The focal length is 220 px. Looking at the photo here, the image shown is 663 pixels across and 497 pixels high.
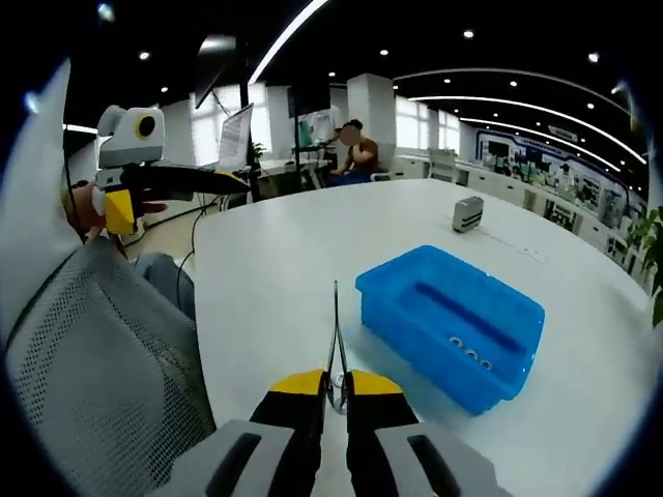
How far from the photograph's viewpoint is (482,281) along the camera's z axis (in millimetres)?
193

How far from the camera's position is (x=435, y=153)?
2445mm

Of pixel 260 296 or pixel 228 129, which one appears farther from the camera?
pixel 228 129

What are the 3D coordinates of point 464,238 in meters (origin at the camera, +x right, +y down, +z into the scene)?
(0.269, -0.054, 0.393)

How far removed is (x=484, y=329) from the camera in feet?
0.617

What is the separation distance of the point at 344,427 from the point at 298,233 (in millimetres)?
352

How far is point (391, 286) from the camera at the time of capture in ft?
0.744

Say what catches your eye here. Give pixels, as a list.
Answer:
- tweezers (337, 323)

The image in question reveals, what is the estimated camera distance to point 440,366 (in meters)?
0.136

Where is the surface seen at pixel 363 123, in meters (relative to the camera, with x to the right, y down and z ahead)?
(0.522, -2.570, 3.369)

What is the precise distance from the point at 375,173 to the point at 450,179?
1176mm

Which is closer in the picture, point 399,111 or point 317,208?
point 317,208

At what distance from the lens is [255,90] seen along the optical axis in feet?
10.071

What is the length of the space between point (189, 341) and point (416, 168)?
337.2 centimetres

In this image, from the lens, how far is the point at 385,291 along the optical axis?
8.82 inches

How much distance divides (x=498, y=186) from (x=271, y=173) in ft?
8.089

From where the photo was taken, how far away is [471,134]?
528.9 centimetres

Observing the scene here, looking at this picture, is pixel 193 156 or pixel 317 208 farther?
pixel 193 156
